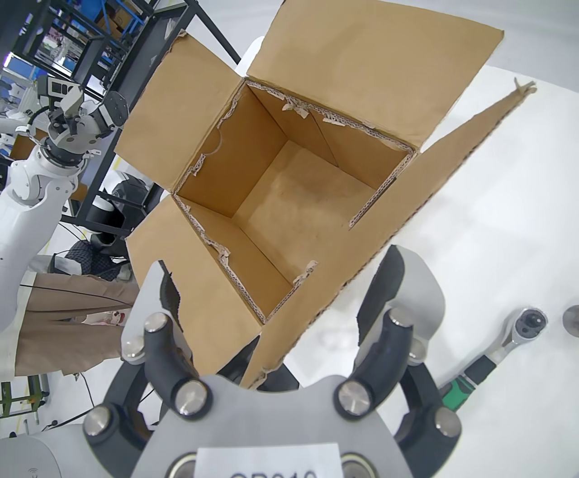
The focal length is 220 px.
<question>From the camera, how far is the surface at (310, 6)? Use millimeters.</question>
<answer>about 286 millimeters</answer>
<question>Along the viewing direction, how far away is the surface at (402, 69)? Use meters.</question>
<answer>about 0.210 meters</answer>
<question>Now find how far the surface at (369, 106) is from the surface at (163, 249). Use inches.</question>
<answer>about 13.1 inches</answer>
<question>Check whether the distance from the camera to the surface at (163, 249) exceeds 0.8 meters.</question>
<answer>no</answer>
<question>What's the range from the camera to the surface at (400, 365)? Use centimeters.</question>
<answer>about 6.4 centimeters</answer>
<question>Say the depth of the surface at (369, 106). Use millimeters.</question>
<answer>about 228 millimeters</answer>
